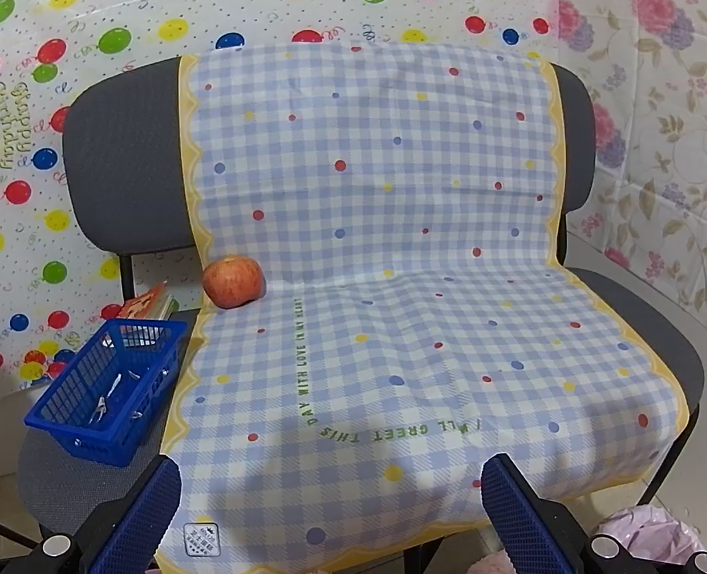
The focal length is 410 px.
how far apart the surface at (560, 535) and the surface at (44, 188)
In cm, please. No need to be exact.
Approximately 75 cm
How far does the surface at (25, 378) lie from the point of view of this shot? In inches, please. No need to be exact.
Approximately 25 in
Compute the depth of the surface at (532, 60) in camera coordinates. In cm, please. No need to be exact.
Approximately 57 cm
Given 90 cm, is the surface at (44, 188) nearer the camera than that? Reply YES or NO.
YES
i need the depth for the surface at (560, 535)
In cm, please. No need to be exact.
Approximately 7 cm
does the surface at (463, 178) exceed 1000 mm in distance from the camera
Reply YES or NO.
NO
